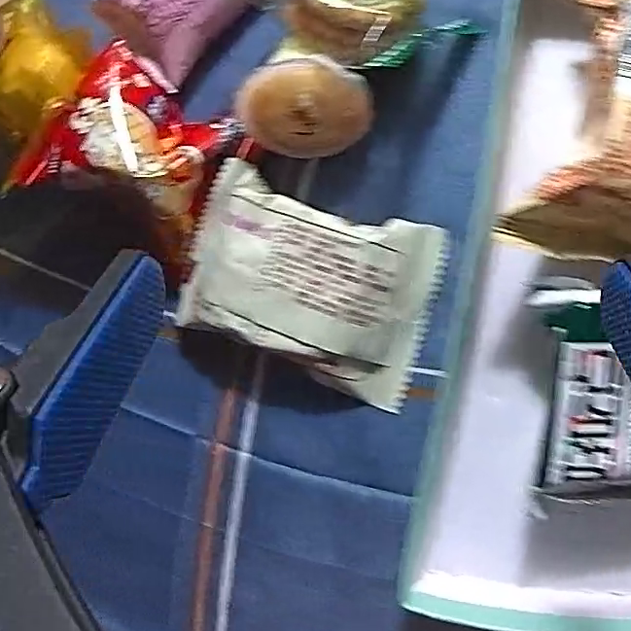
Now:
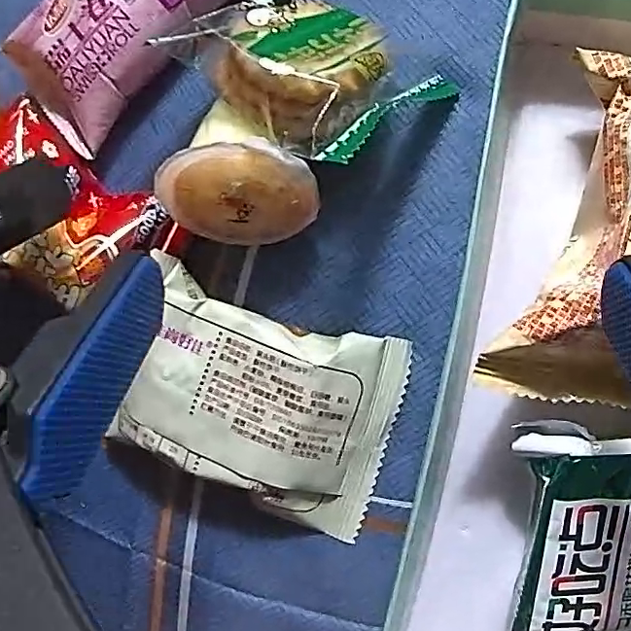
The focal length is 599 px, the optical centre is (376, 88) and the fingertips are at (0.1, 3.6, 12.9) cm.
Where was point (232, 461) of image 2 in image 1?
[294, 330]
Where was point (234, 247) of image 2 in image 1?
[298, 159]
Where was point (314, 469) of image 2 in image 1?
[364, 336]
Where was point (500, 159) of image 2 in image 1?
[516, 82]
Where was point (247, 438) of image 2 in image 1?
[308, 307]
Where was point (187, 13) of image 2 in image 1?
out of view
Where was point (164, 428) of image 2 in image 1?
[236, 304]
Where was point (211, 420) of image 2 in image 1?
[277, 294]
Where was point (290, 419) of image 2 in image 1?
[345, 289]
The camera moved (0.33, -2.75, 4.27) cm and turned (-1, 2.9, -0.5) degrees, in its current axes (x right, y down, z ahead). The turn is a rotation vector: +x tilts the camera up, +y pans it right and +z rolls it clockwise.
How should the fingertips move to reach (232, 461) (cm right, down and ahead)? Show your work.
Match in image 1: (294, 330)
Lens distortion: too large to triangulate
Depth ≈ 13.7 cm
Right of the camera ≈ -3.9 cm
Down from the camera ≈ 10.2 cm
Offset = (right, down, depth) - fingertips = (-3.9, 10.2, 13.7) - (0.1, 3.6, 12.9) = (-4.0, 6.6, 0.8) cm
If I closed now, would that point be between the fingertips? no
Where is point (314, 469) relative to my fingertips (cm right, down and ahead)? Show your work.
Match in image 1: (364, 336)
Lens distortion: too large to triangulate
Depth ≈ 14.0 cm
Right of the camera ≈ -1.7 cm
Down from the camera ≈ 10.5 cm
Offset = (right, down, depth) - fingertips = (-1.7, 10.5, 14.0) - (0.1, 3.6, 12.9) = (-1.8, 6.9, 1.1) cm
If I closed now, would that point be between the fingertips? no
